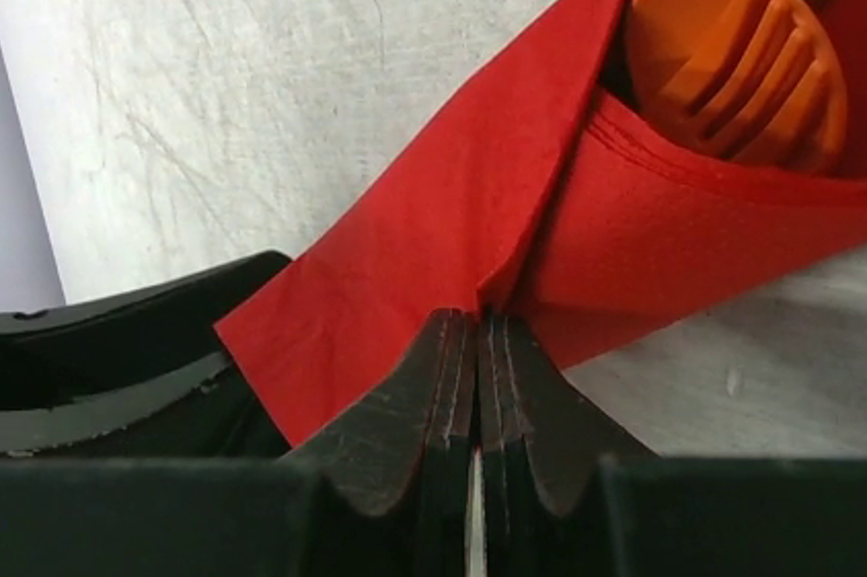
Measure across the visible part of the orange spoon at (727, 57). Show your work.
Physical size ≈ 3.1 cm
Edges: (627, 43), (840, 73)
Size in the image = √((840 - 627)² + (73 - 43)²) = 215 px
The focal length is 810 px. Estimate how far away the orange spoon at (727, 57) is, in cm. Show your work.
Depth = focal length × physical size / size in the image = 810 × 3.1 / 215 = 11.7 cm
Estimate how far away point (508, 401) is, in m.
0.10
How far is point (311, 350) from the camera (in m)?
0.20
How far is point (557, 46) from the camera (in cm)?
13.0
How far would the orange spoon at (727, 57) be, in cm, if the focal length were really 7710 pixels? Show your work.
Depth = focal length × physical size / size in the image = 7710 × 3.1 / 215 = 111.2 cm
